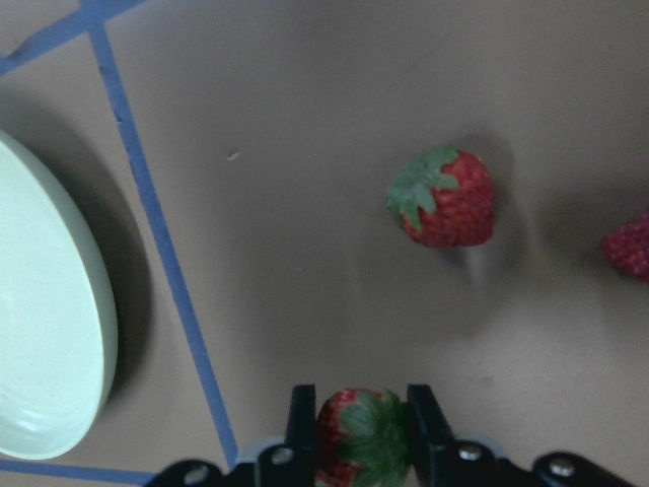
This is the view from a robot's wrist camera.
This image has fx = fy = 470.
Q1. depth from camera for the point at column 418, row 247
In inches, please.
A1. 6.8

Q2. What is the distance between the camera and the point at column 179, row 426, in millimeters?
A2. 249

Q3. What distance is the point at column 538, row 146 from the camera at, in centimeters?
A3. 14.8

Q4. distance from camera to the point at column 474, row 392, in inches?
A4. 7.1

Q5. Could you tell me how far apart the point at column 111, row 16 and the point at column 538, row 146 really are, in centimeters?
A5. 17.4

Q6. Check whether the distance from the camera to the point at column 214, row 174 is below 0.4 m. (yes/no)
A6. Yes

